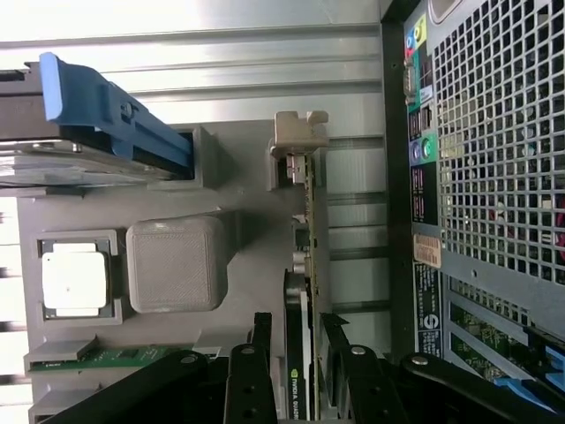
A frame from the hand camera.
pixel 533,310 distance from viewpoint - 13 centimetres
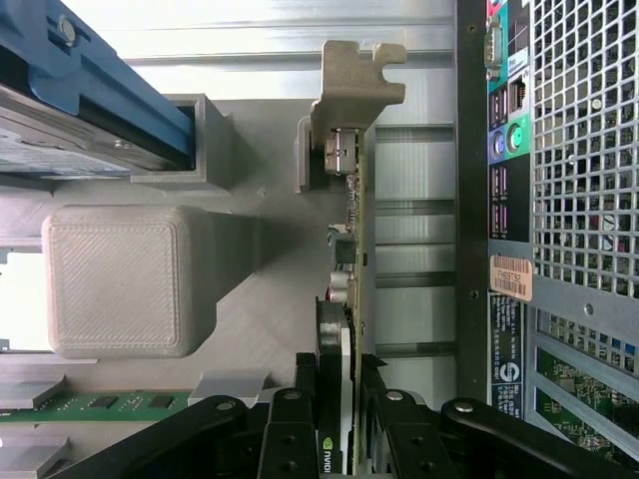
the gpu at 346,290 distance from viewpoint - 15 centimetres
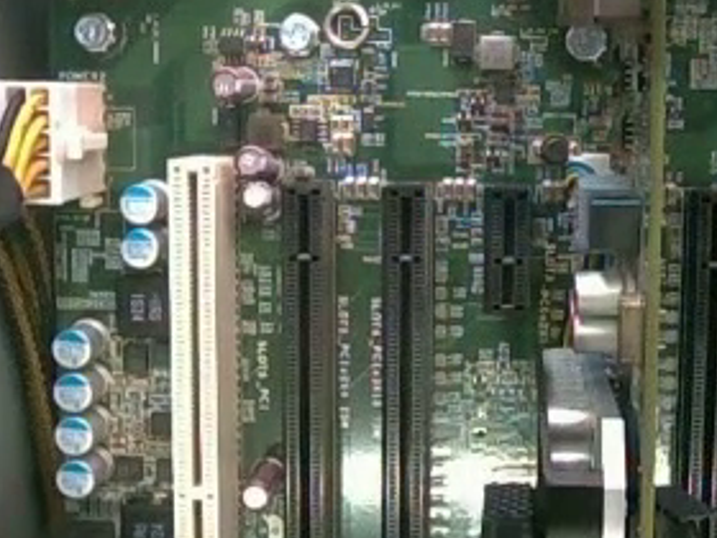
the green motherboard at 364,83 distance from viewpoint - 21 centimetres
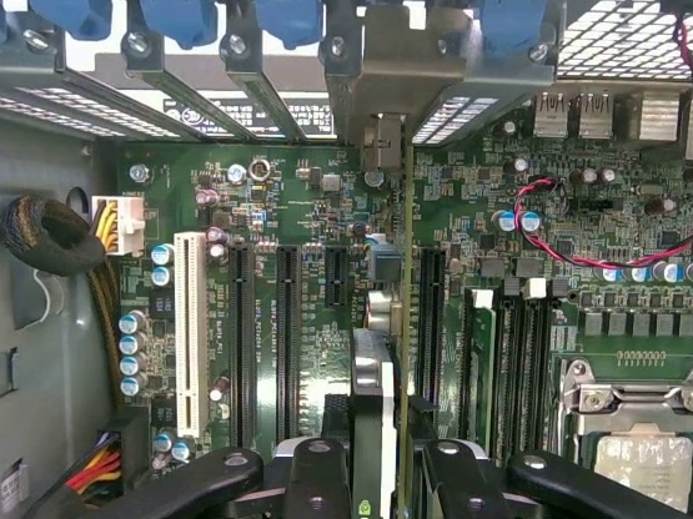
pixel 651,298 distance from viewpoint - 21 centimetres
